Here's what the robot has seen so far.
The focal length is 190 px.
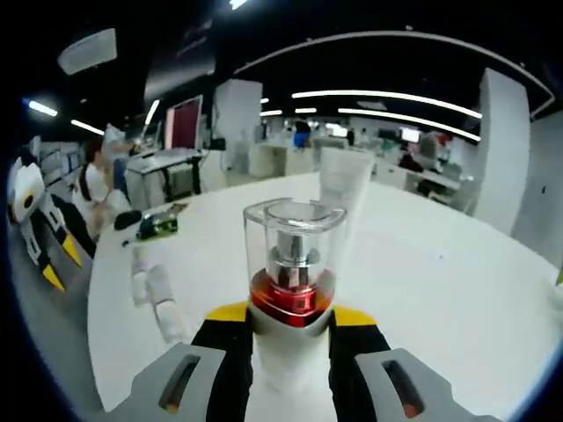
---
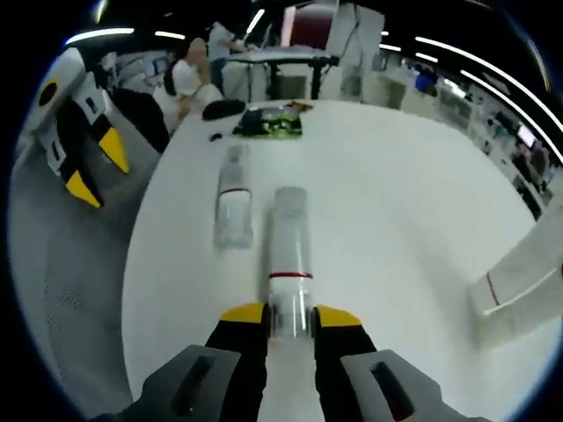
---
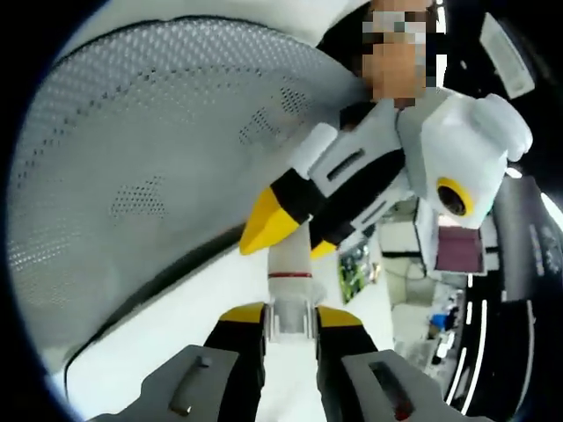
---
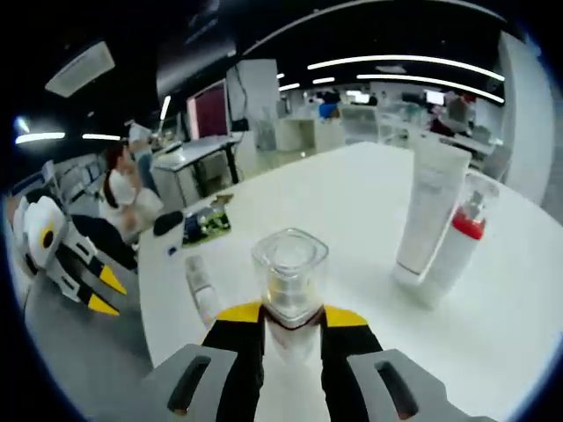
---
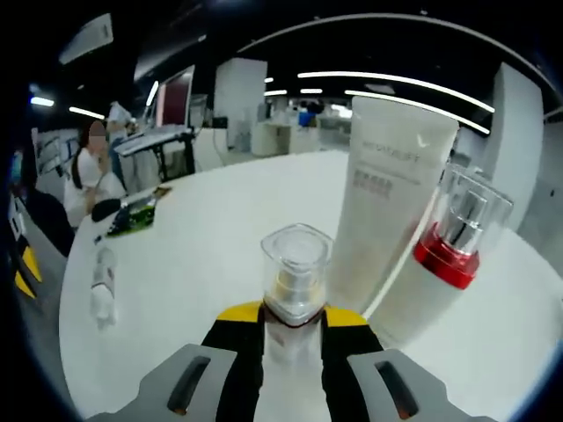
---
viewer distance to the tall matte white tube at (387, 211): 8.7 centimetres.
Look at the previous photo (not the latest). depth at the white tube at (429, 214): 15.0 centimetres.
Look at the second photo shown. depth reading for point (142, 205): 17.6 centimetres.
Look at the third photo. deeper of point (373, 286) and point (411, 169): Point (373, 286).
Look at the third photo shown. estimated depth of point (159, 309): 14.9 centimetres.
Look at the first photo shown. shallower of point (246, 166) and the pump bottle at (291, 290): The pump bottle at (291, 290).
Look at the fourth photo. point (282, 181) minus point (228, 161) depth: -26.2 centimetres.
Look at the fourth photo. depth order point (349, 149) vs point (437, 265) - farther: Point (349, 149).
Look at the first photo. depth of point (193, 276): 25.2 centimetres.
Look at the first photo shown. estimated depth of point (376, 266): 30.1 centimetres.
